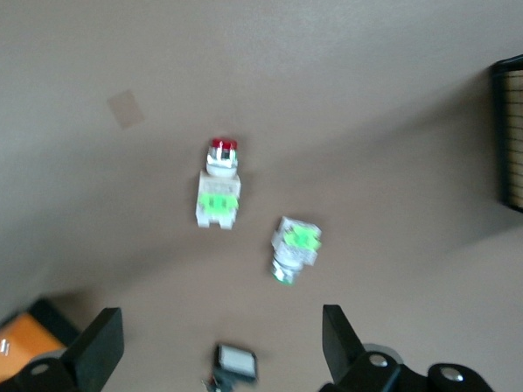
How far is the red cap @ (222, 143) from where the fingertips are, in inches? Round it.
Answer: roughly 7 inches
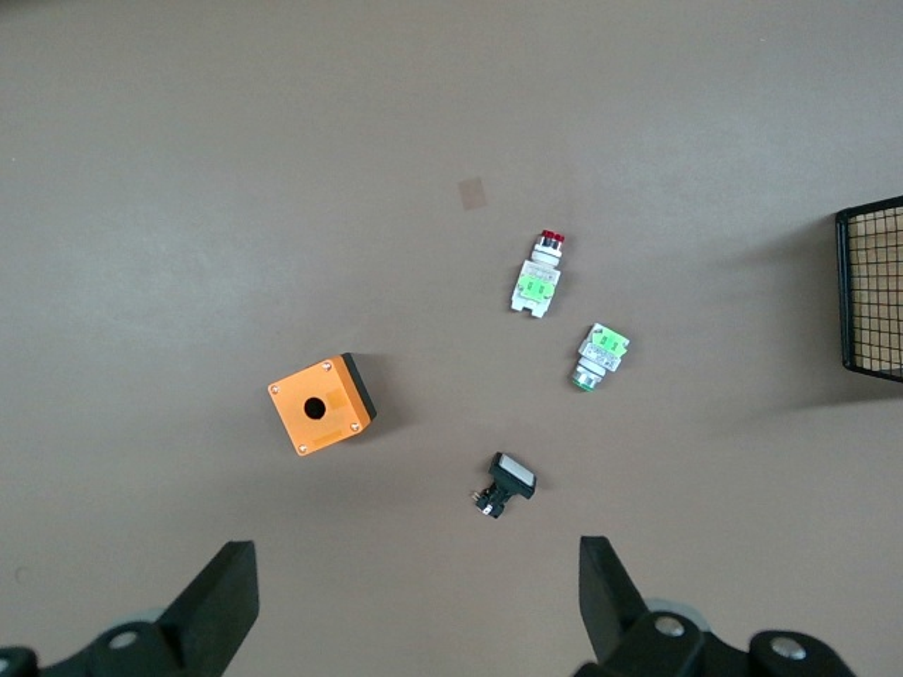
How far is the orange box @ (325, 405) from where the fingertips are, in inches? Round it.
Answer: roughly 15 inches
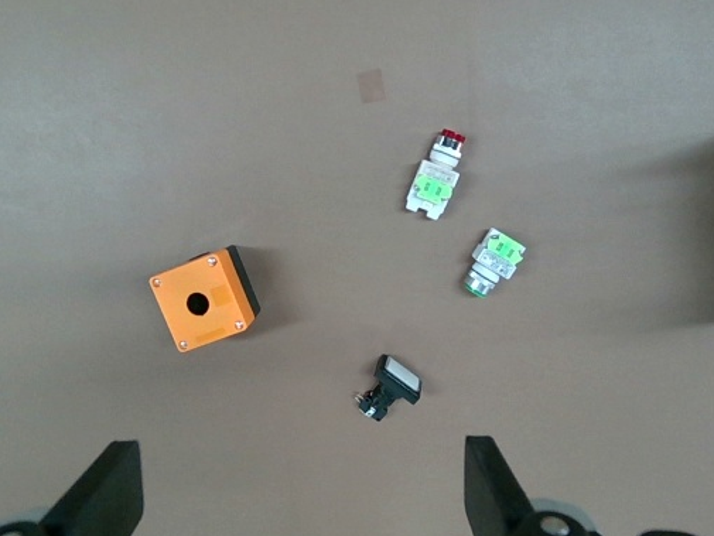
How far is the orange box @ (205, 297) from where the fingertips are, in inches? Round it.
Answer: roughly 15 inches
